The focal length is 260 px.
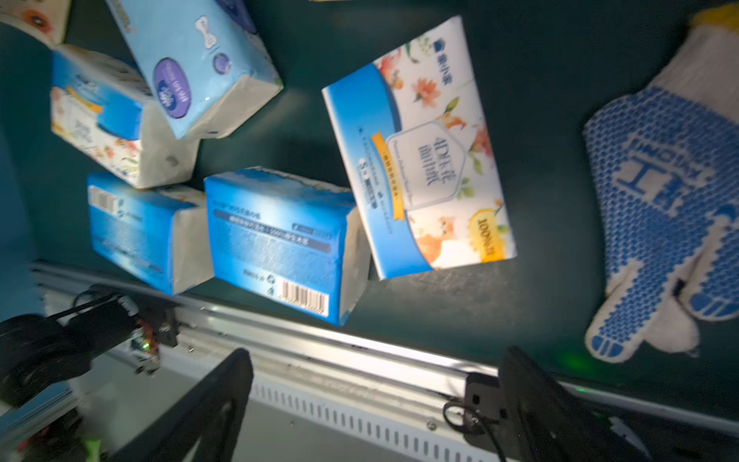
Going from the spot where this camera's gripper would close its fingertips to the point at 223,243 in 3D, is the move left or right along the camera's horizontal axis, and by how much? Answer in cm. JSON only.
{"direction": "left", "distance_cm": 12.7}

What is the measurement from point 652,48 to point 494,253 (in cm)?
15.8

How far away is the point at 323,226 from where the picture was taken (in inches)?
7.36

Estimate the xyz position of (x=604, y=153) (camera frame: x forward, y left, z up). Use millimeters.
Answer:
(172, -156, 41)

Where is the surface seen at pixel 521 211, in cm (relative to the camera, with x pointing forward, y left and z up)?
(20.6, -12.1, 0.6)

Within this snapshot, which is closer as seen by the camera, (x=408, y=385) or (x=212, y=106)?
(x=212, y=106)

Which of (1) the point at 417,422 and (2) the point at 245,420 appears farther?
(2) the point at 245,420

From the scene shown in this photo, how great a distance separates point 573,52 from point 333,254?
0.209 m

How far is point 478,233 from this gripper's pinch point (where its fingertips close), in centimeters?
9.8

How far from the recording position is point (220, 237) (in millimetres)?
225

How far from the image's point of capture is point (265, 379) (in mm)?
346

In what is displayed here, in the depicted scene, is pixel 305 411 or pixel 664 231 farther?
pixel 305 411

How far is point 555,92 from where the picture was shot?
0.600 ft

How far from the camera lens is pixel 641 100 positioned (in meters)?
0.162

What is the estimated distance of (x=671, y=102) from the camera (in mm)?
156

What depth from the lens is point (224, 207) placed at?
0.215 meters

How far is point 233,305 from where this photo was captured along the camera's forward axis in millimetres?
346

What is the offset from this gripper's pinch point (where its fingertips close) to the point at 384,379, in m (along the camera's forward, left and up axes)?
(0.188, -0.016, -0.112)

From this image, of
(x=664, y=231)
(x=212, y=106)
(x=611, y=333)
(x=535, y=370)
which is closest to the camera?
(x=535, y=370)

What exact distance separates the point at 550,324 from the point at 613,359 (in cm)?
4.3

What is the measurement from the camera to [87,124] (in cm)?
25.1

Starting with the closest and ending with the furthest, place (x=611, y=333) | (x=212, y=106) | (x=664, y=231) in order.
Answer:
(x=664, y=231) < (x=611, y=333) < (x=212, y=106)

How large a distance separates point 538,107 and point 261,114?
0.249 meters

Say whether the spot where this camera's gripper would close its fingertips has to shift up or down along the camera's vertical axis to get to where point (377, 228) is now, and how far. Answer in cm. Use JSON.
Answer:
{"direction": "up", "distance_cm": 4.6}

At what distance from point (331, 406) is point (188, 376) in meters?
0.257

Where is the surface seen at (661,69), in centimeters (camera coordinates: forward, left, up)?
(16.2, -18.4, 8.8)

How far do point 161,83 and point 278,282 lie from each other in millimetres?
195
